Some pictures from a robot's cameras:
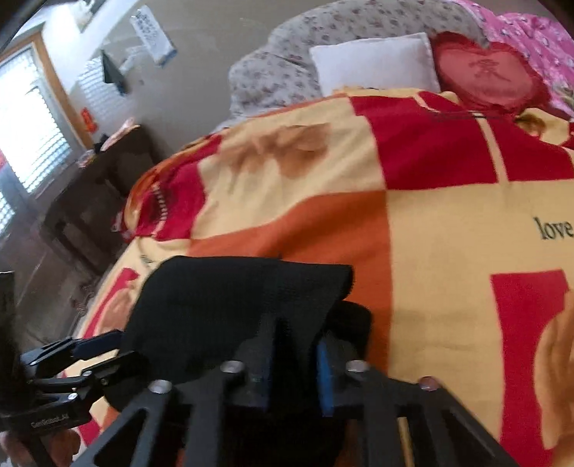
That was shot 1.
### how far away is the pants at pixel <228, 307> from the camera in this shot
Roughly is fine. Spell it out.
fourteen centimetres

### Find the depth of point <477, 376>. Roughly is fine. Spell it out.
nine centimetres

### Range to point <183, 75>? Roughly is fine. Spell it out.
one hundred thirteen centimetres

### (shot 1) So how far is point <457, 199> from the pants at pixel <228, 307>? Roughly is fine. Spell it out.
twenty-one centimetres

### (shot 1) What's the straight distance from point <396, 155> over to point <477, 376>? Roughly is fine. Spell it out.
twenty centimetres

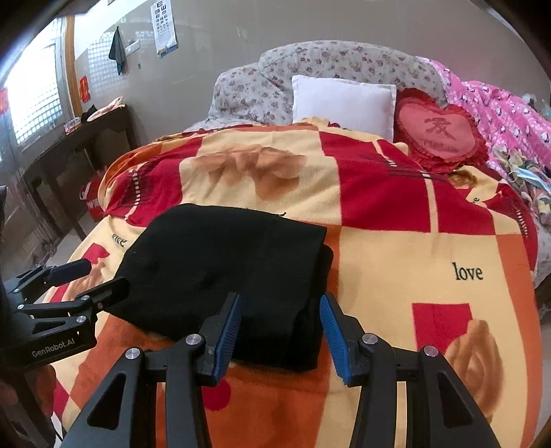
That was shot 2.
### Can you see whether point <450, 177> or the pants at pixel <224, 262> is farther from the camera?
point <450, 177>

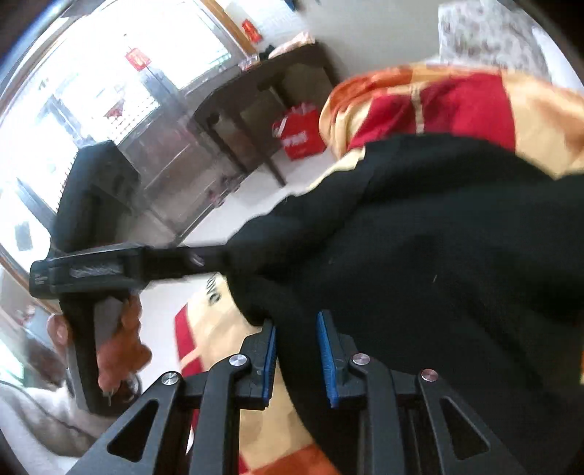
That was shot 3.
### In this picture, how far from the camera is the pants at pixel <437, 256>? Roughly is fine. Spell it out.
eleven centimetres

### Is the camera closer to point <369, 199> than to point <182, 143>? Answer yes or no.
yes

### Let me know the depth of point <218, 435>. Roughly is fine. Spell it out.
four centimetres

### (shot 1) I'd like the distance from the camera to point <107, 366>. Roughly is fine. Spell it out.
eleven centimetres

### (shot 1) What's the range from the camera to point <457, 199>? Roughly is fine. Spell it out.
eighteen centimetres

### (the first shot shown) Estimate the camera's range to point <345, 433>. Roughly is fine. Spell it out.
ten centimetres

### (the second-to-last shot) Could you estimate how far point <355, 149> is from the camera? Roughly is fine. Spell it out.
thirty-eight centimetres

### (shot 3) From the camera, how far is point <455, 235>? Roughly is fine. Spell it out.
eleven centimetres

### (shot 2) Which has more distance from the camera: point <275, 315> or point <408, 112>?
point <408, 112>

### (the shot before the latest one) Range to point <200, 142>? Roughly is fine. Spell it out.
forty centimetres

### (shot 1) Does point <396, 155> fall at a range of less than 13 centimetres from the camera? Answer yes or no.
no

